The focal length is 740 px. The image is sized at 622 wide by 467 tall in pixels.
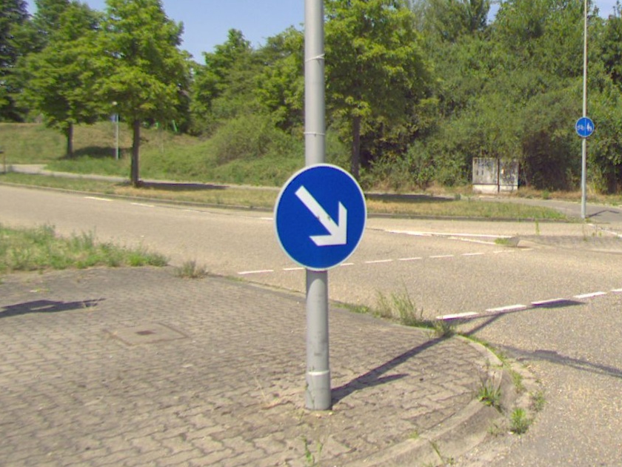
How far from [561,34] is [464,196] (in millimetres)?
11103

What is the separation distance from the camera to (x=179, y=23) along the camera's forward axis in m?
61.5

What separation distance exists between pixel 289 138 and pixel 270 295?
30.4 m

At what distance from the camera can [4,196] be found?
2860 centimetres

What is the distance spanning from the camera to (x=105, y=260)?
11.1 m

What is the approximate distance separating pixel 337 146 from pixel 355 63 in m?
9.89

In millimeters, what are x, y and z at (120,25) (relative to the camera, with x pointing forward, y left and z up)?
(30007, 7249, 7811)

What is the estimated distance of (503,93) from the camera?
34291 millimetres

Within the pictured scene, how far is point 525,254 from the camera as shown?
1278cm

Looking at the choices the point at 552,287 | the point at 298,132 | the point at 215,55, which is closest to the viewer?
the point at 552,287

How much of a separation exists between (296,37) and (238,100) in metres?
22.5

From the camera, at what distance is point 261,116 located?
39055 millimetres

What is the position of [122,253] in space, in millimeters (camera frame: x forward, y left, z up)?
(11893, 2760, -269)

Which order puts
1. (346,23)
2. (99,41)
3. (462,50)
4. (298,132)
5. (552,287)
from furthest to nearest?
(298,132), (462,50), (99,41), (346,23), (552,287)

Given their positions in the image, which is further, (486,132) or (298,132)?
(298,132)

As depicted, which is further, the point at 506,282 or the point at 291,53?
the point at 291,53

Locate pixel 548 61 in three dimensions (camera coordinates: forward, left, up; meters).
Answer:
(34.02, -11.47, 8.00)

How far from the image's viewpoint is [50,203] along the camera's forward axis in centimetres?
2602

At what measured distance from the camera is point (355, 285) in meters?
9.65

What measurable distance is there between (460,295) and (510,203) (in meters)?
19.0

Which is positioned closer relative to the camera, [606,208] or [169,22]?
[606,208]

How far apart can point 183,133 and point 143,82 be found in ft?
111

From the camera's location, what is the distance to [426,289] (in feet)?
30.0
